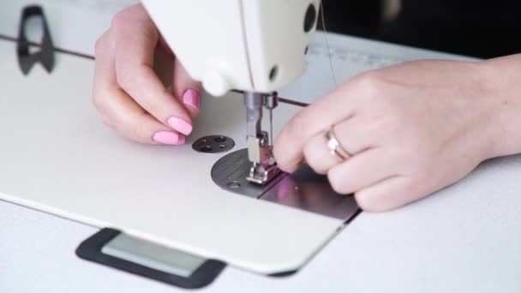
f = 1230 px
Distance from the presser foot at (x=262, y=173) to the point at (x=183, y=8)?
Best guess: 12.1 cm.
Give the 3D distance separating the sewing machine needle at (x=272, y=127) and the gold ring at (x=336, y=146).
6.9 cm
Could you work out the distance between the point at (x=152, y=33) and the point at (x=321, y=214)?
About 19.6 cm apart.
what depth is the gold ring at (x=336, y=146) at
About 70.2 cm from the camera.
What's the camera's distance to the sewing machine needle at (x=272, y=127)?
Depth: 75.9 cm.
